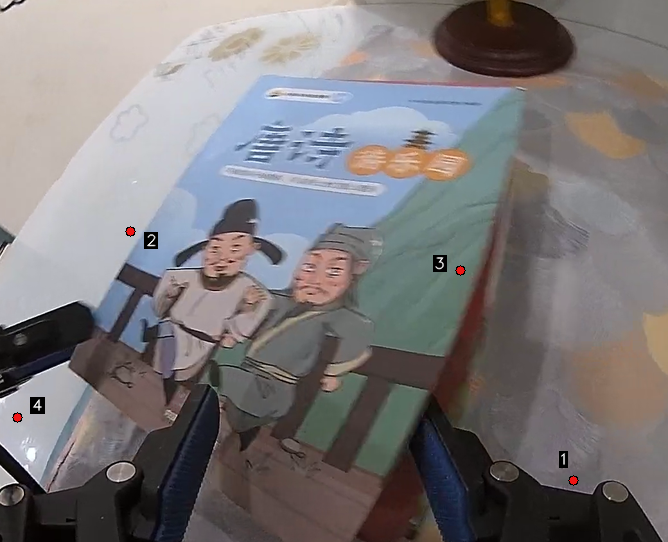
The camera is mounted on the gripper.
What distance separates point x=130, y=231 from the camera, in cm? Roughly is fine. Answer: 32 cm
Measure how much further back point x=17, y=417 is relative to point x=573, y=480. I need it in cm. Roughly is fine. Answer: 12 cm
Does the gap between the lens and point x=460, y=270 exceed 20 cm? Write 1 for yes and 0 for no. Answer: 0
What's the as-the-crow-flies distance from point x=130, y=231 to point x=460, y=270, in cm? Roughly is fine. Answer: 29 cm
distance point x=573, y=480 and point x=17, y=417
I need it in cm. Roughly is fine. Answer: 41 cm
